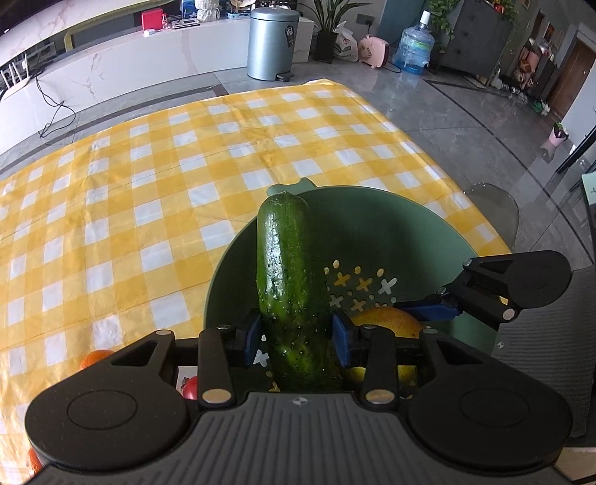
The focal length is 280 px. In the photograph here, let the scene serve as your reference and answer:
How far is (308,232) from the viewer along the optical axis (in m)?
0.145

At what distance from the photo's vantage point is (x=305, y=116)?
38.6 centimetres

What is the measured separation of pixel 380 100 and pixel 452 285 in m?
1.529

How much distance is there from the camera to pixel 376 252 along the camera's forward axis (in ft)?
0.771

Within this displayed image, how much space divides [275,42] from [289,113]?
43.79 inches

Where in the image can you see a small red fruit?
(190, 388)

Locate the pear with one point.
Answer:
(387, 320)

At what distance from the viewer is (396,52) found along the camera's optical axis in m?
1.851

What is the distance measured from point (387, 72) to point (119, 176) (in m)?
2.070

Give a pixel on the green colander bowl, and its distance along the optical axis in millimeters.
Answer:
[409, 223], 208 millimeters

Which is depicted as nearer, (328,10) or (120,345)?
(120,345)

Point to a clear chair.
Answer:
(495, 208)

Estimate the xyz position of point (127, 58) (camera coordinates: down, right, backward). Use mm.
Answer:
(-988, -890, -972)

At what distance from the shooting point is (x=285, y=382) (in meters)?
0.127

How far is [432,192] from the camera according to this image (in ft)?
1.105

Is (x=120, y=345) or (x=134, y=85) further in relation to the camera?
(x=134, y=85)

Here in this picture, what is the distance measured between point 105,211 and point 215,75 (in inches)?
56.36

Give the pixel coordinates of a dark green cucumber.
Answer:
[288,283]

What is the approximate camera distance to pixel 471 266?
16.1 cm

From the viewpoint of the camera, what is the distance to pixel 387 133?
1.302 feet

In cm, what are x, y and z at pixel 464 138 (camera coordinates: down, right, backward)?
(-64.9, 97.1, -132.6)

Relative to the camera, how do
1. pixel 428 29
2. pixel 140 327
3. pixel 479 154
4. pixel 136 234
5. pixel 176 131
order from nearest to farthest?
pixel 140 327, pixel 136 234, pixel 176 131, pixel 479 154, pixel 428 29

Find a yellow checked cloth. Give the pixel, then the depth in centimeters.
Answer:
(148, 186), 27.7 centimeters
